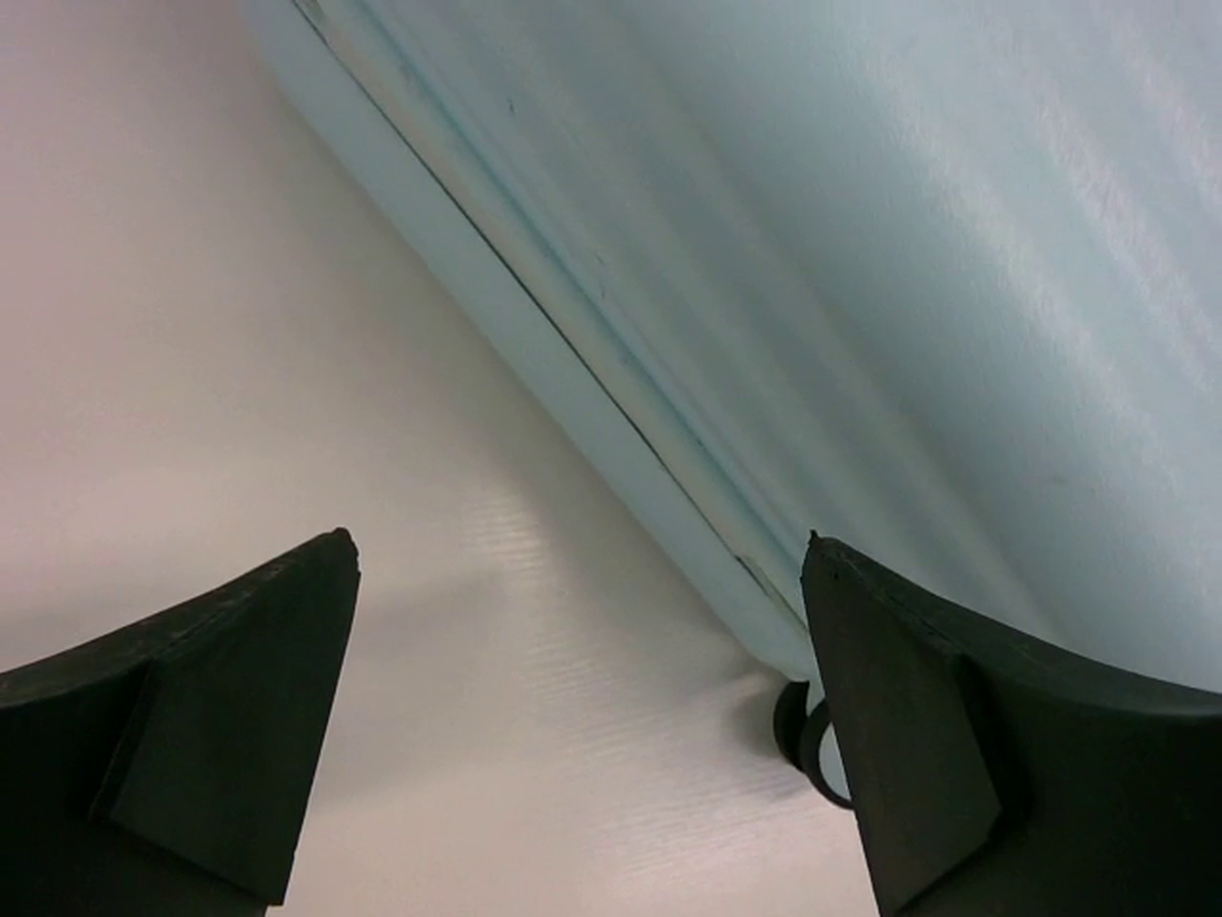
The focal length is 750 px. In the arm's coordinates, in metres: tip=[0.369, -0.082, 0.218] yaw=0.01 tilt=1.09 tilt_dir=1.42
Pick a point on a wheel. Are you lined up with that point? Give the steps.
Wheel: at (806, 736)
Where the gripper would land if lowered vertically: (477, 584)
Gap right in the image ≈ 0.155 m
Gap up in the image ≈ -0.074 m
Image right, in the arm's axes = (cos(yaw), sin(yaw)) = (cos(0.01), sin(0.01)) = (1.000, 0.010)
Image up, in the arm's axes = (-sin(yaw), cos(yaw)) = (-0.010, 1.000)
Move = gap right × image right + gap up × image up = 0.155 × (1.000, 0.010) + (-0.074) × (-0.010, 1.000) = (0.156, -0.072) m
Target = tip + move = (0.369, -0.082) + (0.156, -0.072) = (0.525, -0.154) m
Length of the move = √(0.156² + (-0.072)²) = 0.172 m
Lined up (within 0.02 m)? 0.172 ≥ 0.02, so no
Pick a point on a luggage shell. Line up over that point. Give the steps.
Luggage shell: at (917, 287)
Where the gripper would land if lowered vertically: (477, 584)
Gap right in the image ≈ 0.057 m
Gap up in the image ≈ 0.048 m
Image right, in the arm's axes = (cos(yaw), sin(yaw)) = (cos(0.01), sin(0.01)) = (1.000, 0.010)
Image up, in the arm's axes = (-sin(yaw), cos(yaw)) = (-0.010, 1.000)
Move = gap right × image right + gap up × image up = 0.057 × (1.000, 0.010) + 0.048 × (-0.010, 1.000) = (0.057, 0.049) m
Target = tip + move = (0.369, -0.082) + (0.057, 0.049) = (0.426, -0.033) m
Length of the move = √(0.057² + 0.049²) = 0.075 m
Lined up already (within 0.02 m)? 0.075 ≥ 0.02, so no
